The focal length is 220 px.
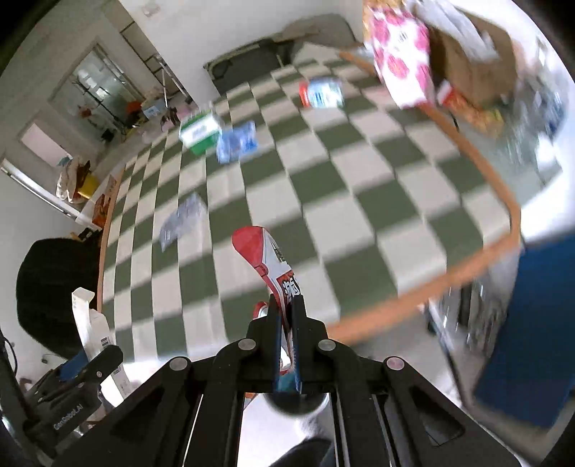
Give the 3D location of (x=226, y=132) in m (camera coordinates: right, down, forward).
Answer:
(-0.122, -0.229, 0.400)

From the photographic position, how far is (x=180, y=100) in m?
2.394

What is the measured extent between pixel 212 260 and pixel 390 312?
0.255 meters

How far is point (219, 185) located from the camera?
376 millimetres

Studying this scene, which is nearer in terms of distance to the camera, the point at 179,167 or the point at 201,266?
the point at 201,266

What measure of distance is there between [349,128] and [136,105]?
410.8cm

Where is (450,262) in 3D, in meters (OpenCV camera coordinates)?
(0.198, 0.021, 0.214)

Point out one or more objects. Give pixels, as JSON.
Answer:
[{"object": "blue bin", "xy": [525, 330]}]

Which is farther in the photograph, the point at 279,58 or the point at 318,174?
the point at 279,58

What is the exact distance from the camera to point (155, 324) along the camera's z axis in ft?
1.009

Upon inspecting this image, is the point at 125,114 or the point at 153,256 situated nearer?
the point at 153,256

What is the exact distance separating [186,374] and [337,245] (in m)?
0.234

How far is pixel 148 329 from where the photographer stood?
30.8cm

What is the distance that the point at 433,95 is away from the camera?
28.2cm

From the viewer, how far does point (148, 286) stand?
13.50 inches

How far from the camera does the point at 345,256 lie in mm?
260

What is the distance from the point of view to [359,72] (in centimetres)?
41.3

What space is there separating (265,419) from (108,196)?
7.046 ft
